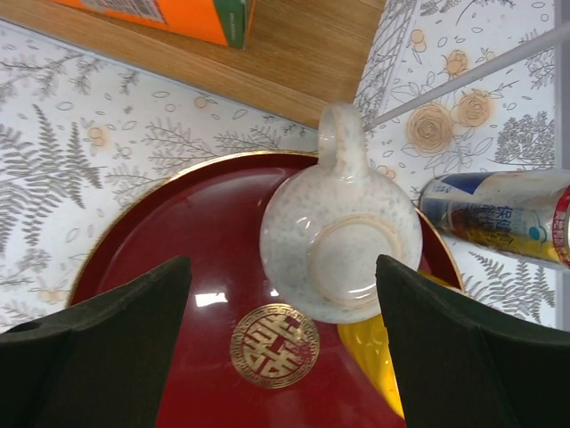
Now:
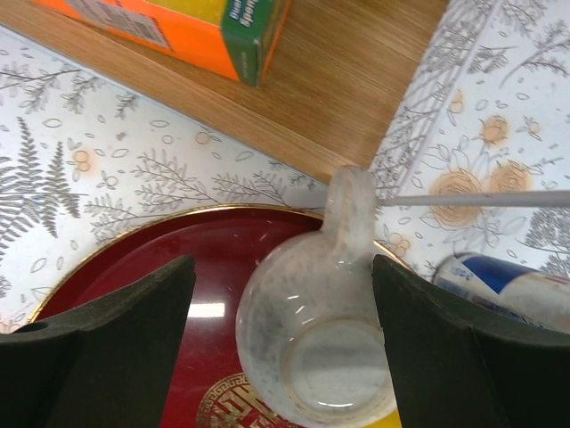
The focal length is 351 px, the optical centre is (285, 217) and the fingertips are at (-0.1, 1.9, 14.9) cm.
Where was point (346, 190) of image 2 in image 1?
[337, 119]
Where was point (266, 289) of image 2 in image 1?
[284, 209]
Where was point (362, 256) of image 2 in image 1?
[360, 168]
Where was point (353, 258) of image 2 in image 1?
[352, 171]
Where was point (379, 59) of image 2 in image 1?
[347, 11]
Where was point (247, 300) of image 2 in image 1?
[268, 224]
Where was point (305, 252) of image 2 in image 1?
[312, 175]
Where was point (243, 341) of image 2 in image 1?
[270, 258]
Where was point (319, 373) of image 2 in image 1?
[339, 268]
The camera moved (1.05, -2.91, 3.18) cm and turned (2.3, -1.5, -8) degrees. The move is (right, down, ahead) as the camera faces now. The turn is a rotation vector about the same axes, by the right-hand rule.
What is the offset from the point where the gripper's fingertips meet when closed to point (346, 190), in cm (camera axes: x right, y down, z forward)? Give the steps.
In image 1: (337, 119)
Lens distortion: small
Corrected for the turn = (337, 119) rotated by (-2.3, 1.5, 8) degrees = (358, 142)
Shift in y = 142 - 190 = -48 px
Pixels from centre = 142 - 217 = -75 px
Depth = (focal length * move down - pixels from centre * move ahead) / shift = (351 * (-2.91) - (-75) * 3.18) / (-48) = (-1021.41 - (-238.5)) / (-48) = -782.91 / (-48) = 16.3 cm
Right of the camera = (x - centre x) * depth / focal length = (346 - 285) * 16.3 / 351 = 2.8 cm
Down from the camera = (y - centre y) * depth / focal length = (190 - 217) * 16.3 / 351 = -1.3 cm
From the fingertips = (right, down, depth) - fingertips = (2.8, -1.3, 16.3) - (-0.1, 1.9, 14.9) = (2.9, -3.2, 1.4) cm
If I closed now, would that point be between the fingertips? no
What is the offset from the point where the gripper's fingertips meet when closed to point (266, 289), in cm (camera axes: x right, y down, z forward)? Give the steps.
In image 1: (284, 209)
Lens distortion: small
Corrected for the turn = (284, 209) rotated by (-2.3, 1.5, 8) degrees = (293, 224)
Shift in y = 224 - 289 = -65 px
Pixels from centre = 224 - 217 = 7 px
Depth = (focal length * move down - pixels from centre * move ahead) / shift = (351 * (-2.91) - 7 * 3.18) / (-65) = (-1021.41 - 22.26) / (-65) = -1043.67 / (-65) = 16.1 cm
Right of the camera = (x - centre x) * depth / focal length = (266 - 285) * 16.1 / 351 = -0.9 cm
Down from the camera = (y - centre y) * depth / focal length = (289 - 217) * 16.1 / 351 = 3.3 cm
From the fingertips = (right, down, depth) - fingertips = (-0.9, 3.3, 16.1) - (-0.1, 1.9, 14.9) = (-0.8, 1.4, 1.2) cm
If I closed now, would that point be between the fingertips? maybe
